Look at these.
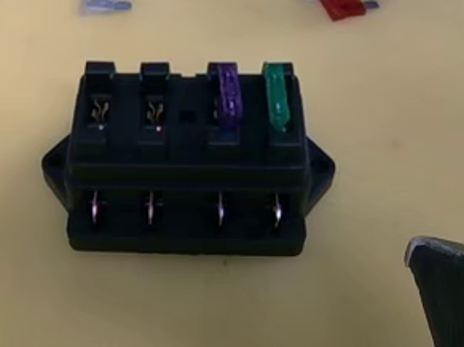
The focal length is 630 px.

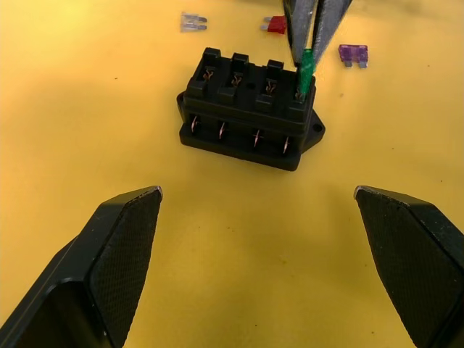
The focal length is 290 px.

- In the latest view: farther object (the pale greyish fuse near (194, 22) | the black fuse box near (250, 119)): pale greyish fuse
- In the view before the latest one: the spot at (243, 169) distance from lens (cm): 15.9
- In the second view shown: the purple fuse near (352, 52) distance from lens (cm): 19.4
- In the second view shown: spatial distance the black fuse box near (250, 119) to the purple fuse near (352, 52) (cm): 10.6
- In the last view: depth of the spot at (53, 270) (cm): 5.7
